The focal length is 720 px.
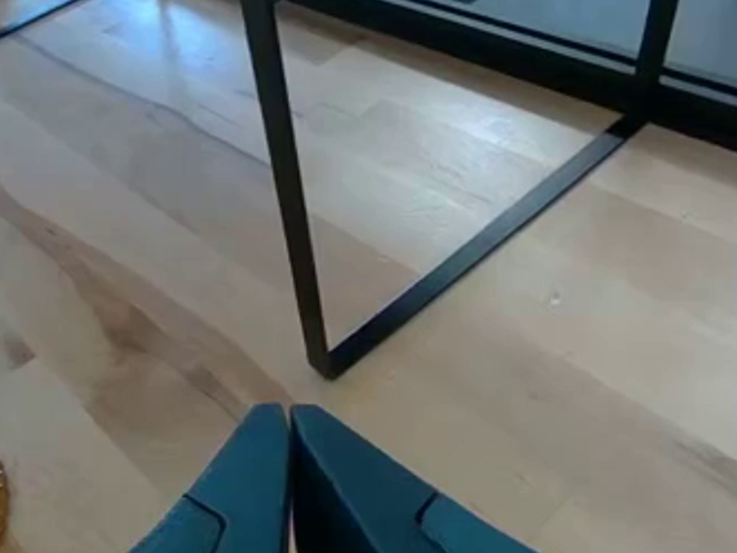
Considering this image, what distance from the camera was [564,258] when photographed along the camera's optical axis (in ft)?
0.99

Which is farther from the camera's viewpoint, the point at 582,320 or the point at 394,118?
the point at 394,118

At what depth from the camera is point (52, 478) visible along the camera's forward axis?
232 mm

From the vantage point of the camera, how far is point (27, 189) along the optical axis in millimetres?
355

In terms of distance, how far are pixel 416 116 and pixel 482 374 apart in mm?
167

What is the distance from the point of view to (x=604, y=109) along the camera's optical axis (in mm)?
373

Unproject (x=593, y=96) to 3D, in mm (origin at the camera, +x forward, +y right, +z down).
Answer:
(376, 105, -85)

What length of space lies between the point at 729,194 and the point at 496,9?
0.563 ft

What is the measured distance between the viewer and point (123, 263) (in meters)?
0.31

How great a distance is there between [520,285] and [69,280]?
18.9 centimetres

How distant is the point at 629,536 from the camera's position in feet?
0.71

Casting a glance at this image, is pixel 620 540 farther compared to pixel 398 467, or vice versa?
pixel 620 540

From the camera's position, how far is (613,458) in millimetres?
236

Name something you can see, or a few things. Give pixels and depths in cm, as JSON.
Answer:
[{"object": "wooden desk", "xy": [569, 347], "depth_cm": 26.9}, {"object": "rack", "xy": [289, 189], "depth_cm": 20.3}]

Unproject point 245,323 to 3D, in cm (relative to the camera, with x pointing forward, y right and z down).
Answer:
(28.2, -4.9, 1.8)

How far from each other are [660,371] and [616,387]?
0.054 feet

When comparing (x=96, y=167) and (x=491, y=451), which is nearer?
(x=491, y=451)

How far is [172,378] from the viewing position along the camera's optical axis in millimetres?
263
